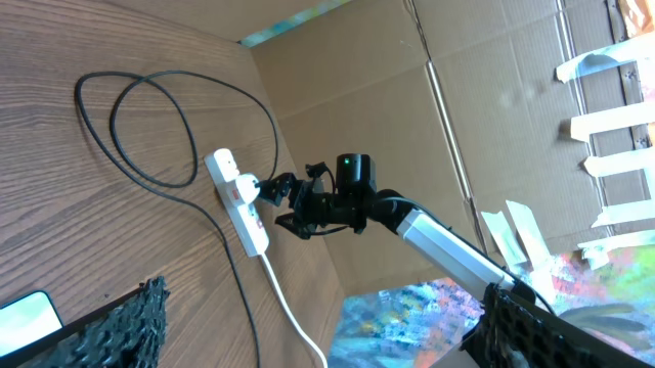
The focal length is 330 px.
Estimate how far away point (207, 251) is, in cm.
51.7
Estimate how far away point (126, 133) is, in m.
0.44
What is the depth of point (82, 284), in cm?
33.2
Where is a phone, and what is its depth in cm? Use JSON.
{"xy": [31, 321], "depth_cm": 27.9}
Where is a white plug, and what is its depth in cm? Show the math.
Pixel: (237, 189)
Edge pixels: (220, 149), (266, 249)
Apparent size = √((266 − 220)² + (249 − 149)²) = 110 px
Physical size ≈ 20.4 cm
Depth = focal length × physical size / apparent size = 330 × 20.4 / 110 = 61.2 cm
